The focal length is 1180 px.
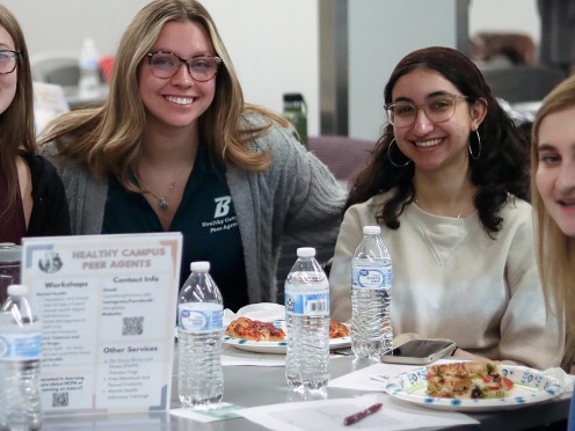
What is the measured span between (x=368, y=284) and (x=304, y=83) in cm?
261

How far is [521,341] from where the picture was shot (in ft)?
8.30

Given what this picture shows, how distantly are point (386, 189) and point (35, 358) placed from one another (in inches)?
49.9

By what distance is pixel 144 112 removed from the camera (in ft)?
9.58

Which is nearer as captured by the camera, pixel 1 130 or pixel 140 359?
pixel 140 359

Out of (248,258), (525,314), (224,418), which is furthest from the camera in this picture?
(248,258)

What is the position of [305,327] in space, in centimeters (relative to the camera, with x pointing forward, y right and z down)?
(210, 3, 20)

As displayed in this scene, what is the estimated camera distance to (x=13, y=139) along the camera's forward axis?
2.70 m

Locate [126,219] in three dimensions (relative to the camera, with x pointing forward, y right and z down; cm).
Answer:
(294, -40, 1)

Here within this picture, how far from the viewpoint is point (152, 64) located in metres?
2.90

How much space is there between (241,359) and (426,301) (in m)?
0.56

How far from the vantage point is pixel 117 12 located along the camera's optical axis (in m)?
8.44

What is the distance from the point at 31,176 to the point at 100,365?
3.21ft

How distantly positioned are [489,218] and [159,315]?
1.01 m

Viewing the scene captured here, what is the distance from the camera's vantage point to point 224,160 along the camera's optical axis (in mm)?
3010

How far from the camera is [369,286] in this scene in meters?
2.31

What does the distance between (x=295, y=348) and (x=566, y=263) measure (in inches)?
19.0

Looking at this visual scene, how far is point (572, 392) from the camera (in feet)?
6.49

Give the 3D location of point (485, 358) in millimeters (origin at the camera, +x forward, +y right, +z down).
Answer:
(2524, 418, 303)

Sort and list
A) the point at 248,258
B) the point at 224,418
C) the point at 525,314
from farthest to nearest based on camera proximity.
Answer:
the point at 248,258 → the point at 525,314 → the point at 224,418

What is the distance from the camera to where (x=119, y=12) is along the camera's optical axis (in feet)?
27.7

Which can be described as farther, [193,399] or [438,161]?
[438,161]
